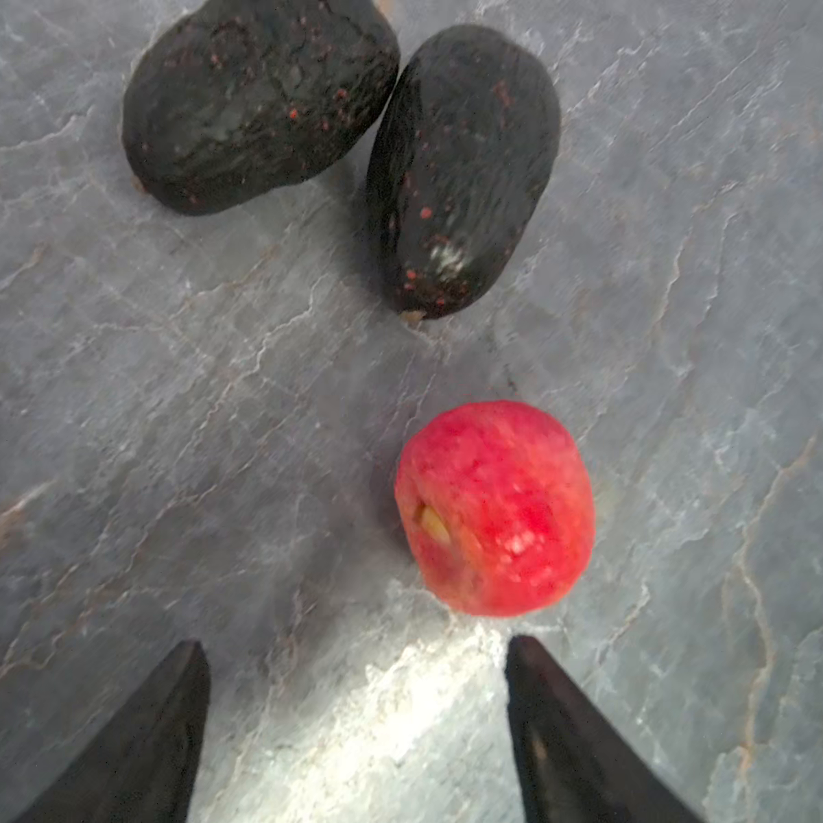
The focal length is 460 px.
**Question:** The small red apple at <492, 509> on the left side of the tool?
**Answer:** No.

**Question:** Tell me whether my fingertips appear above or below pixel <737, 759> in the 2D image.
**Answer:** Above.

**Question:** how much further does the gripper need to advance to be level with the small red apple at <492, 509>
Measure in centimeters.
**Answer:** 3.0 cm.

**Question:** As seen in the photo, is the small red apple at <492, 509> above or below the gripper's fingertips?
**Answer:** Above.

